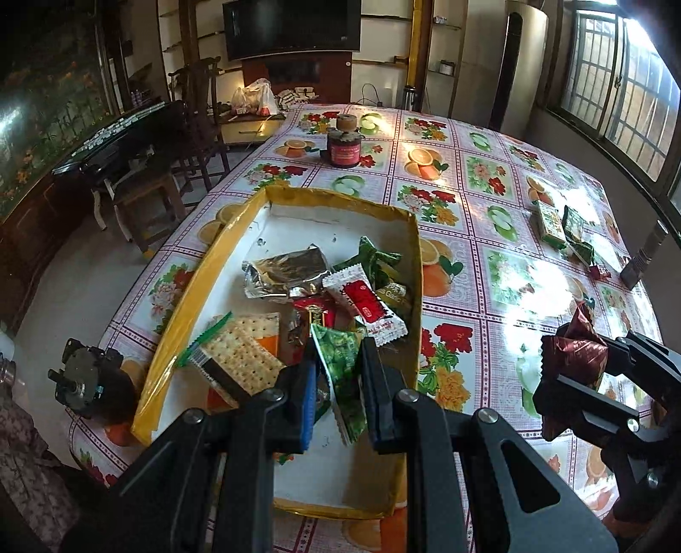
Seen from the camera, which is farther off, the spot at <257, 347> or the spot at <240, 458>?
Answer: spot at <257, 347>
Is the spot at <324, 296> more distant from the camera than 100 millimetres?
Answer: yes
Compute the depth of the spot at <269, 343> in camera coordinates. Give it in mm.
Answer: 195
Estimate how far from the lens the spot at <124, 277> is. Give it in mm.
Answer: 1163
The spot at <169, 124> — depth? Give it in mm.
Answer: 1207
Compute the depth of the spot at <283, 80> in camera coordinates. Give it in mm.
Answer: 1888
